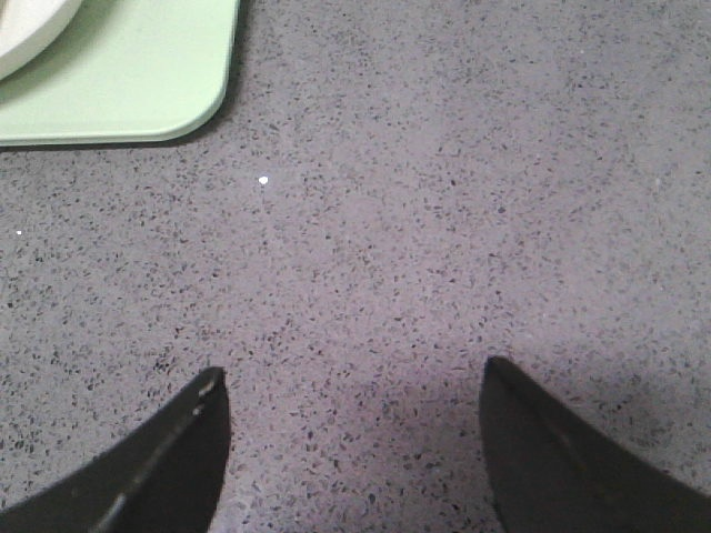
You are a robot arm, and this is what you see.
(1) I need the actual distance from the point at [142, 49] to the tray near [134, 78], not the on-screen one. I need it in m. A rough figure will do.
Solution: 0.02 m
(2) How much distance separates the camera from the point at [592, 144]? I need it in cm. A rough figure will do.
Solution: 27 cm
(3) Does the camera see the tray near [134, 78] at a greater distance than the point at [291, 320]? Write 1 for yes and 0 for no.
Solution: 1
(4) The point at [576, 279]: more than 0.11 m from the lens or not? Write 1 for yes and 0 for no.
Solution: 1
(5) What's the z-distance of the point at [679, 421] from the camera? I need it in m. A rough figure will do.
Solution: 0.21 m
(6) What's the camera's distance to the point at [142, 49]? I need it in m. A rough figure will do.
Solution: 0.32 m
